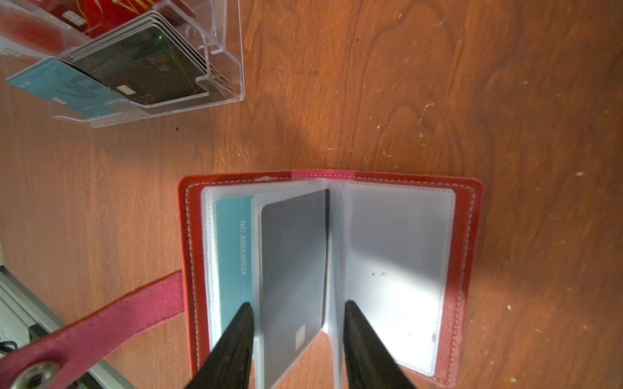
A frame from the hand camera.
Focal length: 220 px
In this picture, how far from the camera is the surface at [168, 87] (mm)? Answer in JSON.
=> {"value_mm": 150}
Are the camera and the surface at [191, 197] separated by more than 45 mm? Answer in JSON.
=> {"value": true}
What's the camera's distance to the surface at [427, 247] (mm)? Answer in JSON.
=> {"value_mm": 108}
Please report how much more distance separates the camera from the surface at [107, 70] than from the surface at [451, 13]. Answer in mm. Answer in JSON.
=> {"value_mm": 42}
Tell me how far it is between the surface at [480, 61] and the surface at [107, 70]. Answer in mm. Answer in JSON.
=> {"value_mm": 213}
